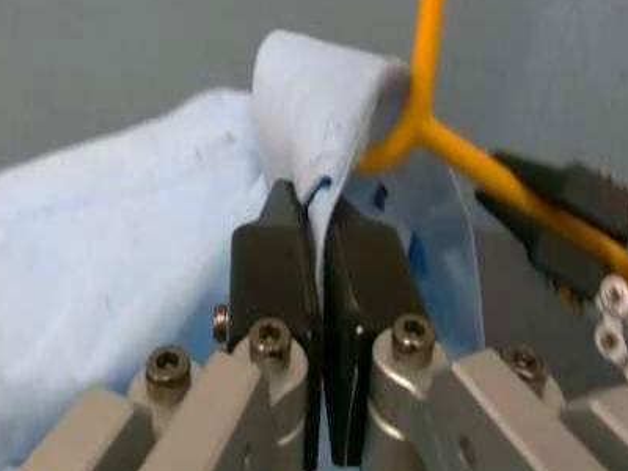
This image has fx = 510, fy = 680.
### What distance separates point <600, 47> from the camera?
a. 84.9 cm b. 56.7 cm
b

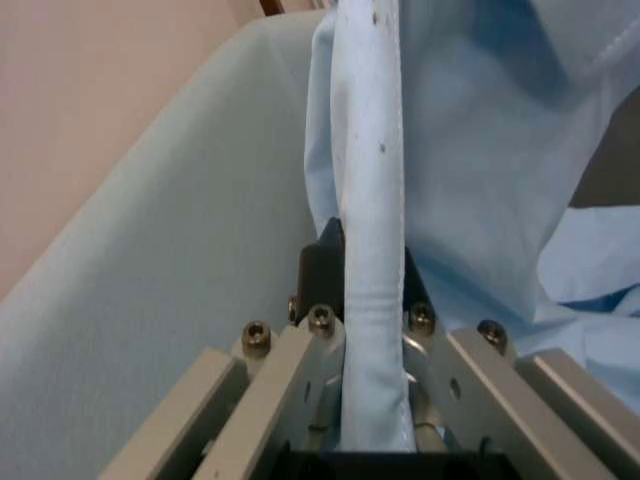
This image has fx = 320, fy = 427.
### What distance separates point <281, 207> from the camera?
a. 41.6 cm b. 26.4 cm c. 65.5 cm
c

